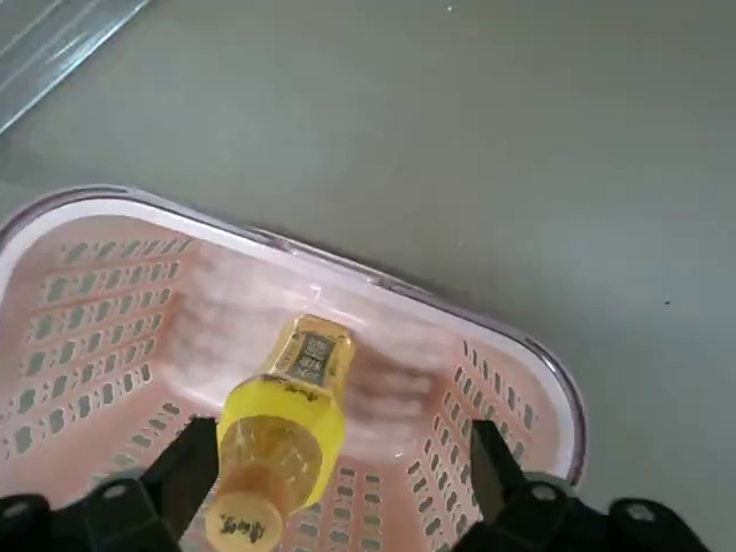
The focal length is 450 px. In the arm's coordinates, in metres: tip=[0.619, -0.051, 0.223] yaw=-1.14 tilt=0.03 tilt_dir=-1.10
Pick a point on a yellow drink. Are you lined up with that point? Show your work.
Yellow drink: pixel (283, 431)
Spot straight below the gripper: (356, 310)
Gap right in the picture ≈ -0.030 m
Gap up in the picture ≈ -0.022 m
Picture right, in the arm's axes = (cos(yaw), sin(yaw)) = (cos(-1.14), sin(-1.14)) = (0.418, -0.909)
Picture up, in the arm's axes = (-sin(yaw), cos(yaw)) = (0.909, 0.418)
Move = gap right × picture right + gap up × picture up = -0.030 × (0.418, -0.909) + (-0.022) × (0.909, 0.418) = (-0.033, 0.018) m
New position = tip + move = (0.619, -0.051) + (-0.033, 0.018) = (0.586, -0.033) m
Length of the move = √((-0.033)² + 0.018²) = 0.038 m
Lined up (within 0.02 m)? 0.038 ≥ 0.02, so no
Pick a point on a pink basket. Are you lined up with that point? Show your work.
Pink basket: pixel (523, 345)
Spot straight below the gripper: (356, 310)
Gap right in the picture ≈ 0.082 m
Gap up in the picture ≈ 0.013 m (as if seen from straight overhead; perspective puts the point's pixel below the landing spot)
Picture right, in the arm's axes = (cos(yaw), sin(yaw)) = (cos(-1.14), sin(-1.14)) = (0.418, -0.909)
Picture up, in the arm's axes = (-sin(yaw), cos(yaw)) = (0.909, 0.418)
Move = gap right × picture right + gap up × picture up = 0.082 × (0.418, -0.909) + 0.013 × (0.909, 0.418) = (0.046, -0.069) m
New position = tip + move = (0.619, -0.051) + (0.046, -0.069) = (0.665, -0.120) m
Length of the move = √(0.046² + (-0.069)²) = 0.083 m
Lined up (within 0.02 m)? 0.083 ≥ 0.02, so no
